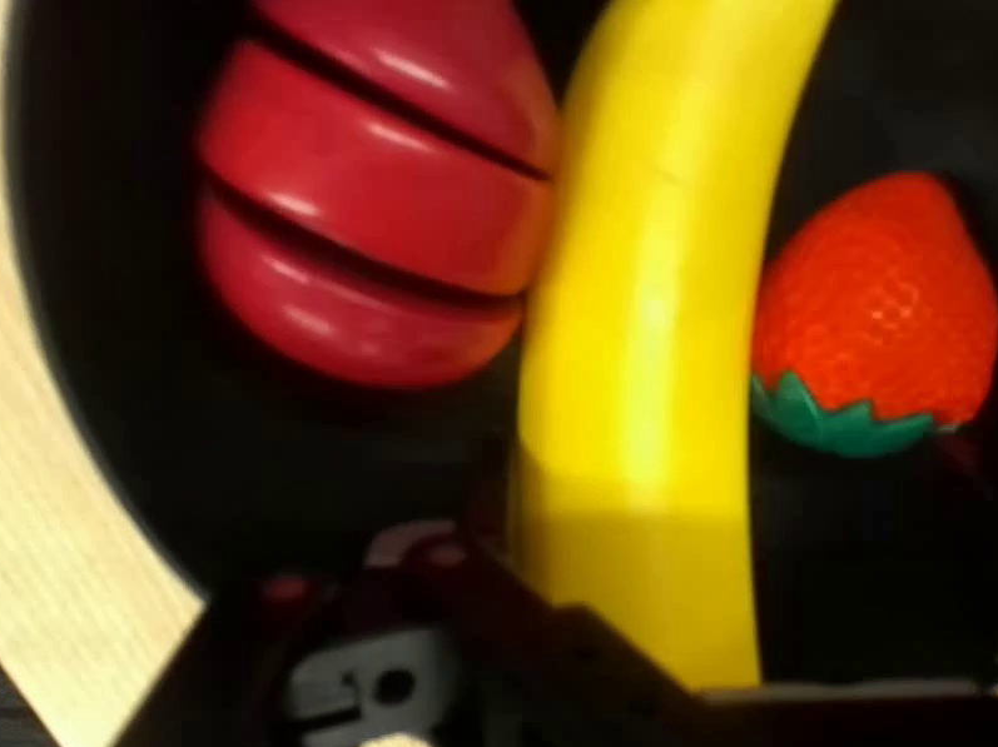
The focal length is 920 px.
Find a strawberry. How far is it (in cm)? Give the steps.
Position in the image: (882, 308)
Opposite edges: (818, 213), (914, 443)
Span in the image = sqrt((914 - 818)**2 + (443 - 213)**2) = 249 px
Real span ~ 4.5 cm
Depth = focal length * real span / span in the image = 920 * 4.5 / 249 = 16.6 cm
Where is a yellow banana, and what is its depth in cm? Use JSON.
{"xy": [646, 302], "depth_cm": 13.5}
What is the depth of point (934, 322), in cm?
16.0
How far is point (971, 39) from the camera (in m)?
0.160
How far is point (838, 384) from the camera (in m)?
0.162
